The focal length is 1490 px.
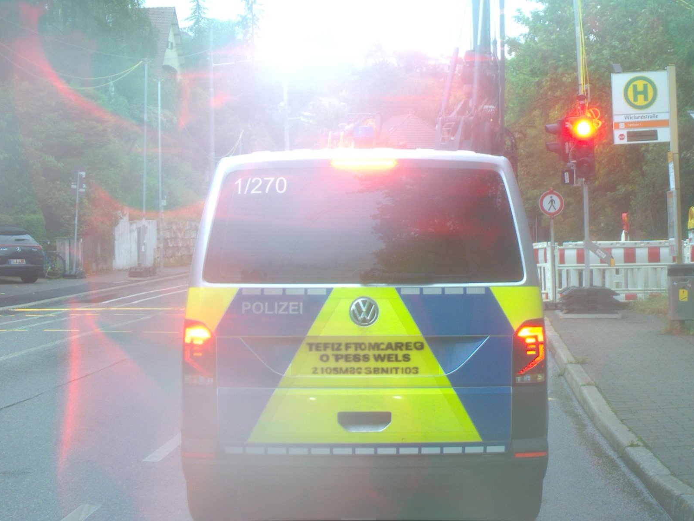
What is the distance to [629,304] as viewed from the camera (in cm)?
2391

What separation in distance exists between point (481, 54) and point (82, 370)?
4325 centimetres

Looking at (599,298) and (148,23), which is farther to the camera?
(148,23)

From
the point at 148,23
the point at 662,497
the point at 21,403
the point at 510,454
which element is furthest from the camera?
the point at 148,23

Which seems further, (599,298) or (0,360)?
(599,298)

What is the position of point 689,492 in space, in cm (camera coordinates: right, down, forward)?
(188, 127, 816)

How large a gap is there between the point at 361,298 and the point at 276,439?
777 millimetres

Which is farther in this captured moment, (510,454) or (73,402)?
(73,402)

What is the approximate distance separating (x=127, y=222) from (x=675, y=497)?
38.4 m

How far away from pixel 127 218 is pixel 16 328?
23.4 metres

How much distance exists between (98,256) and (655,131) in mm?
26397

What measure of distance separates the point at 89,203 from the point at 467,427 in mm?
37592

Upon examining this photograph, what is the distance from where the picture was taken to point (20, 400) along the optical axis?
13369mm

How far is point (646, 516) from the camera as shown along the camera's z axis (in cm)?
811

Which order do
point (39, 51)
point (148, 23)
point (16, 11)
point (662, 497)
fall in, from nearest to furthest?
point (662, 497) < point (16, 11) < point (39, 51) < point (148, 23)

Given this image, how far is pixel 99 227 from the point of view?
42.7 meters

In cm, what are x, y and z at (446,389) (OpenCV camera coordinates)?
(47, 60, 698)

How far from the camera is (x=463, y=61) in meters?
57.4

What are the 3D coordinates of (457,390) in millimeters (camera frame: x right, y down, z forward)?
(519, 605, 6983)

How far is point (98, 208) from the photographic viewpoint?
43036mm

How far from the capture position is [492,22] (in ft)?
190

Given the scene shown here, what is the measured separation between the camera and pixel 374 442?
6.96m

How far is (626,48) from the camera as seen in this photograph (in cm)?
3351
